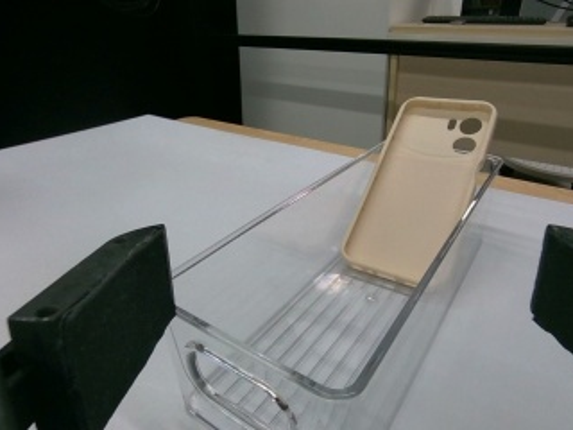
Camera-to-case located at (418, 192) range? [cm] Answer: 29.6
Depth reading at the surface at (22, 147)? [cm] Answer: 60.8
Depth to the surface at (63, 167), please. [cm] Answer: 52.2
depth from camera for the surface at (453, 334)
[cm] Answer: 22.7
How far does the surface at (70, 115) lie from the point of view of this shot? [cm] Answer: 136.8
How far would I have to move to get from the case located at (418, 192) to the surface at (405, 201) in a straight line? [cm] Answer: 1.2
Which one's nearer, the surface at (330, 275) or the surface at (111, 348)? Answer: surface at (111, 348)
